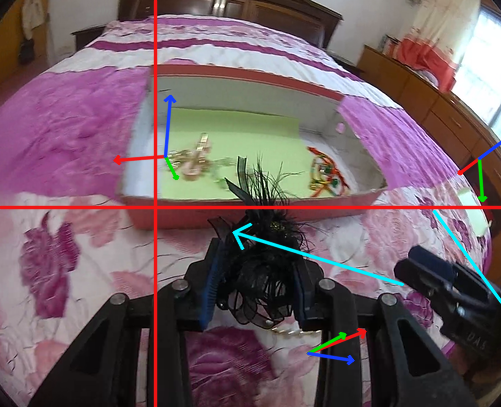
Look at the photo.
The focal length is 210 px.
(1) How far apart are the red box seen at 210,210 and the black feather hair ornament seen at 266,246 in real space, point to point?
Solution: approx. 6.2 cm
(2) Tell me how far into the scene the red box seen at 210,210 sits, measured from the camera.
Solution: approx. 15.4 cm
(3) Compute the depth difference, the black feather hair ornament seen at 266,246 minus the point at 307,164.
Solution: approx. -16.1 cm
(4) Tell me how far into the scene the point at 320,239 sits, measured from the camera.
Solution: approx. 20.7 cm
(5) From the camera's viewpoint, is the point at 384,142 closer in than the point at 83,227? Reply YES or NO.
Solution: NO
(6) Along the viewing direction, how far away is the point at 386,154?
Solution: approx. 36.0 cm
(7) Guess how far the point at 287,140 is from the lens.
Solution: approx. 29.0 cm
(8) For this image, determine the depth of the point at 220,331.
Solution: approx. 13.4 cm
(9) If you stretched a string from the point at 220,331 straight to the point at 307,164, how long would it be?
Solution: approx. 22.2 cm
